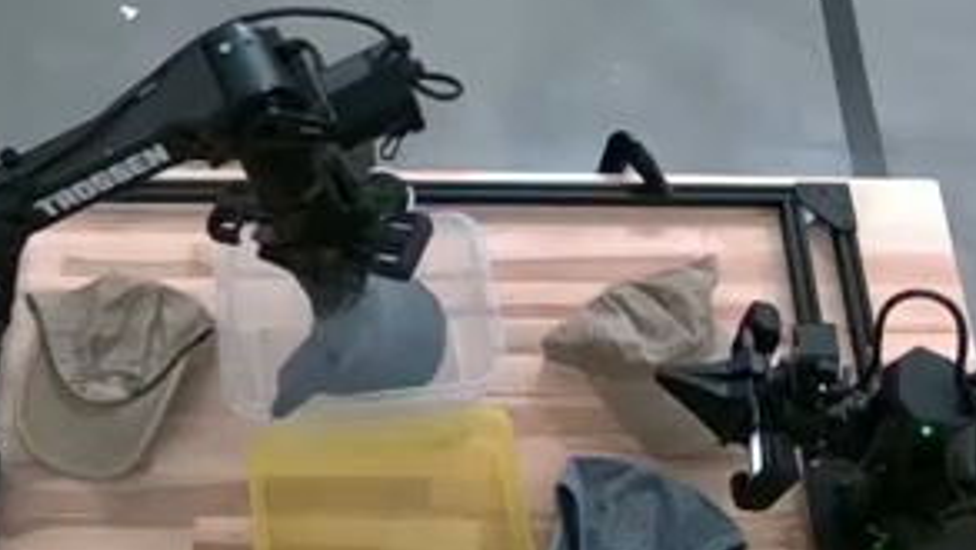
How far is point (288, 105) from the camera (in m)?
0.684
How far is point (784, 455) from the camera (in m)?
0.796
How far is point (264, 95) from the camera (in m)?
0.659
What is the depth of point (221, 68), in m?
0.668
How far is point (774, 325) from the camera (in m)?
0.897
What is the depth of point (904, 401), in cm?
78.7
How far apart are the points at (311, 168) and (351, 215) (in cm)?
8.3
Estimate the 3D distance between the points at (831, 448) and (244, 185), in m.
0.520
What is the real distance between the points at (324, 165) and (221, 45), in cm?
13.4
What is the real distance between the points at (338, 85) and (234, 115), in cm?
8.9
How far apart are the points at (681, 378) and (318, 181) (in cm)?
33.8
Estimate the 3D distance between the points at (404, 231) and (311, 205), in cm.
7.3
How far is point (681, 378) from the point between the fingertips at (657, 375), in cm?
1.9
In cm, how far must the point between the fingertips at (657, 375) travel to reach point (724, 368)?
5.5
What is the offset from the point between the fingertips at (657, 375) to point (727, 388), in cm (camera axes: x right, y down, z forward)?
5.2, 1.0, -1.8
